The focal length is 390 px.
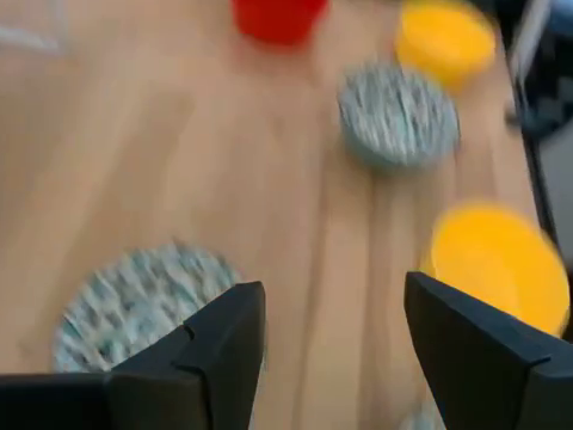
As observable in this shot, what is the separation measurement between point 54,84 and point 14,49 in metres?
0.058

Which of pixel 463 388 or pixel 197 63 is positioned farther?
pixel 197 63

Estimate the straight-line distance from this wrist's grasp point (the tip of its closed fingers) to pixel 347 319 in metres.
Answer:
0.209

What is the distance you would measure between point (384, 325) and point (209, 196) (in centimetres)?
18.2

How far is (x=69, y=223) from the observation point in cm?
30.3

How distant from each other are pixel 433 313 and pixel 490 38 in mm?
490

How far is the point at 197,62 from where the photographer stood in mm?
410

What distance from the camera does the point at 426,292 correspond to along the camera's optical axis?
89 millimetres

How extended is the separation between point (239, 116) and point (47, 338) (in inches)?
9.74

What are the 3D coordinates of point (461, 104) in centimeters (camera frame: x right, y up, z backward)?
(21.0, 13.2, -45.8)

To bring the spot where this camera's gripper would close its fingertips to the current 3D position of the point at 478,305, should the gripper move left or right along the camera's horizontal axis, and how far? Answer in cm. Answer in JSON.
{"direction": "right", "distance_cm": 2.8}

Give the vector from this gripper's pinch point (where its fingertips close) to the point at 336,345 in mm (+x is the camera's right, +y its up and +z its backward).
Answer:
(25, -80, -185)

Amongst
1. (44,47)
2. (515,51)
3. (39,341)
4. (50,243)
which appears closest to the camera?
(39,341)

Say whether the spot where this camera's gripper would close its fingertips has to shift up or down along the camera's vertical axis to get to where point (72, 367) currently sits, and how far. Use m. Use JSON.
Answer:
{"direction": "down", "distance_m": 0.064}

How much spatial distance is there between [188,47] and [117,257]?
0.807 feet

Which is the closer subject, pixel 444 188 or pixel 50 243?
pixel 50 243

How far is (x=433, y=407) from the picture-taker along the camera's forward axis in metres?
0.284

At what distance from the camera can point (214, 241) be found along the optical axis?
31.7 centimetres

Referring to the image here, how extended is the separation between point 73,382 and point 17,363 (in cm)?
27.9

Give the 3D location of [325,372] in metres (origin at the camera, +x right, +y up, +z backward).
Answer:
(0.029, -0.116, -0.283)

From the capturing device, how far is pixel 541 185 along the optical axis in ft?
1.367

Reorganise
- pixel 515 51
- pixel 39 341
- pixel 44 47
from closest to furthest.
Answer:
pixel 39 341 → pixel 44 47 → pixel 515 51

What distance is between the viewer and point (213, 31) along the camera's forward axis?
0.437 m

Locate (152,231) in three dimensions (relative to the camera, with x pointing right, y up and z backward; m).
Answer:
(-0.107, -0.013, -0.312)

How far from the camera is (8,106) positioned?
342 mm

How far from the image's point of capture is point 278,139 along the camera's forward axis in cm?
38.0

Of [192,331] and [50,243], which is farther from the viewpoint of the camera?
[50,243]
